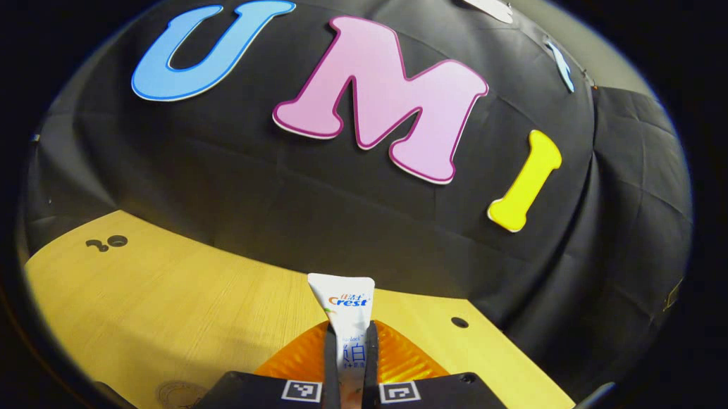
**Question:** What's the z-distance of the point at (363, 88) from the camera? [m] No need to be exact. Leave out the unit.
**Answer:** 0.36

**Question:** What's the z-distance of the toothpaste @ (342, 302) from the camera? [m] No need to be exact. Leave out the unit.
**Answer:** 0.13

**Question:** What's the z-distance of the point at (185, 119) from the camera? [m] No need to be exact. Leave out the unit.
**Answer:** 0.29

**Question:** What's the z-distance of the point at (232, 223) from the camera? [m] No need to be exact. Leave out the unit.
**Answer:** 0.40

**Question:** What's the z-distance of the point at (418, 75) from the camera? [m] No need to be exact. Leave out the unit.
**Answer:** 0.37

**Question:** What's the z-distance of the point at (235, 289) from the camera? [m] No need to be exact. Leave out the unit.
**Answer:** 0.32

